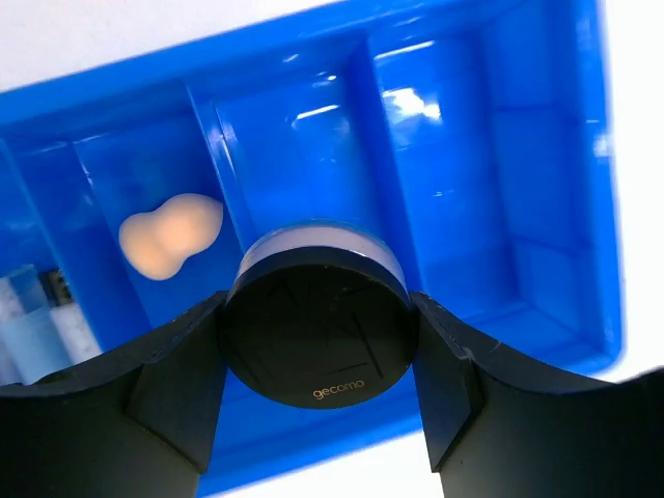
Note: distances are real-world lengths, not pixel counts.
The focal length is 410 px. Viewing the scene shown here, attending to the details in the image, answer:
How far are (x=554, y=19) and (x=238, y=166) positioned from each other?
171 millimetres

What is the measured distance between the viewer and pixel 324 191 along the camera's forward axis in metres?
0.247

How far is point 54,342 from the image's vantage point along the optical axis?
0.222 m

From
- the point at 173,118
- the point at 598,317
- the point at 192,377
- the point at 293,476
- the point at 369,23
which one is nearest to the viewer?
the point at 192,377

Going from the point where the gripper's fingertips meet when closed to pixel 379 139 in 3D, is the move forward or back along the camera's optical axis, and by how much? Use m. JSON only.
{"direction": "forward", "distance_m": 0.062}

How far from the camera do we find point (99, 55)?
21.9 centimetres

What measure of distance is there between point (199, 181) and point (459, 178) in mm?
158

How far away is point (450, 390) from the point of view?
0.066 m

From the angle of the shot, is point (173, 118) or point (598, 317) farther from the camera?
point (173, 118)

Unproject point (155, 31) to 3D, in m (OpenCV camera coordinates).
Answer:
(-0.098, -0.122, 0.220)

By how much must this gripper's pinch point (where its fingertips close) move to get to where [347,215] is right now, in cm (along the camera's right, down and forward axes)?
(1.3, -4.1, 10.2)

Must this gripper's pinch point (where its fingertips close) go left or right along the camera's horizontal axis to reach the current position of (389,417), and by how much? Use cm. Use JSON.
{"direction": "right", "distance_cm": 3.4}

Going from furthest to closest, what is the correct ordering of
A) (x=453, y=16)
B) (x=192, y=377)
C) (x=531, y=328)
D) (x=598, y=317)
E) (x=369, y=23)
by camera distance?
(x=531, y=328) → (x=598, y=317) → (x=453, y=16) → (x=369, y=23) → (x=192, y=377)

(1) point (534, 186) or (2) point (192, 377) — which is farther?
(1) point (534, 186)

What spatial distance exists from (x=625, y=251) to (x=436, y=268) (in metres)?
0.143

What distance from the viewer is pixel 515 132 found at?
0.222 metres

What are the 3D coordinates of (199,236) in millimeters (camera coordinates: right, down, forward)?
(-71, -10, 213)

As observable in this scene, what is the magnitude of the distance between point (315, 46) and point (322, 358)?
5.01 inches

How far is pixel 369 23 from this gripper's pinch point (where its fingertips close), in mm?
110

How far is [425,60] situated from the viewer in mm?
233

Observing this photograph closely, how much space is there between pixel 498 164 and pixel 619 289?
0.316 feet

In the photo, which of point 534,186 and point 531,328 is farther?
point 531,328

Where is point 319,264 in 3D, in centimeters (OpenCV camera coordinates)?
(-0.4, 0.3, 11.2)

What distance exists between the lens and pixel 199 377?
0.087 m

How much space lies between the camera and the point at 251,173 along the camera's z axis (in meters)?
0.239

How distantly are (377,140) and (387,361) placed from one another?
0.432 feet

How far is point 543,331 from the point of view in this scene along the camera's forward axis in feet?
0.796
